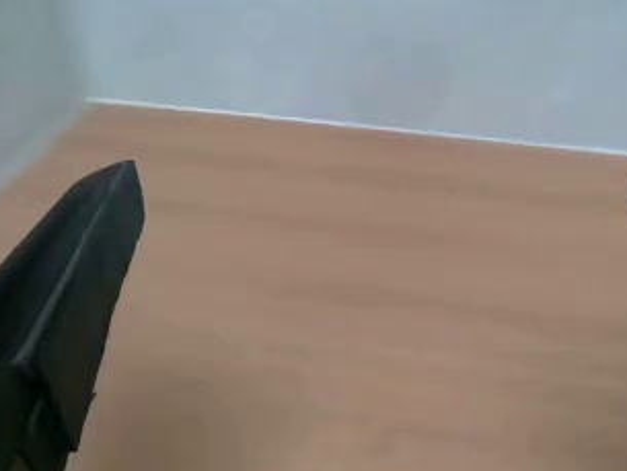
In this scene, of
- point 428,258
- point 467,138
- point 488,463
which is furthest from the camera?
point 467,138

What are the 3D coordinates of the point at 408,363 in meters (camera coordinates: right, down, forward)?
(0.083, 0.109, 0.576)

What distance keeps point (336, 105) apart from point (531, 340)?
1.479 feet

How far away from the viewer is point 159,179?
2.611 ft

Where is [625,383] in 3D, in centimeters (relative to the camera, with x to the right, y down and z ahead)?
(26.8, 12.7, 55.9)

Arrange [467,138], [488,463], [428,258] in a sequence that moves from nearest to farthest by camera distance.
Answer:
[488,463]
[428,258]
[467,138]

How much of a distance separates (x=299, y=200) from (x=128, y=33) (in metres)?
0.365

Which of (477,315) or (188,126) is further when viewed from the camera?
(188,126)

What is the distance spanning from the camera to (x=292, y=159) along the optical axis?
2.769 feet

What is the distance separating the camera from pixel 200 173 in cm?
81.4

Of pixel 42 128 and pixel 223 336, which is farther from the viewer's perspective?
pixel 42 128

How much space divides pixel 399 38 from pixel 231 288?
40.1 centimetres

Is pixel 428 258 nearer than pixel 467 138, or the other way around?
pixel 428 258

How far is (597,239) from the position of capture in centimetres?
72.1

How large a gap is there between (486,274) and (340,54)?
14.43 inches

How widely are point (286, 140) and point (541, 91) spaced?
0.337 meters

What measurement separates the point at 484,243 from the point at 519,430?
240mm

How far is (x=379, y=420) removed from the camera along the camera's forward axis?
530mm

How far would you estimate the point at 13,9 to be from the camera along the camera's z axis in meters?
0.795

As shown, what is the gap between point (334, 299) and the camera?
641 millimetres

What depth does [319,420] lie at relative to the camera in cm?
53.0

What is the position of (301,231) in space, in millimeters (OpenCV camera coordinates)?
(-12, -5, 723)

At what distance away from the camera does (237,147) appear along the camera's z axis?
0.865 metres
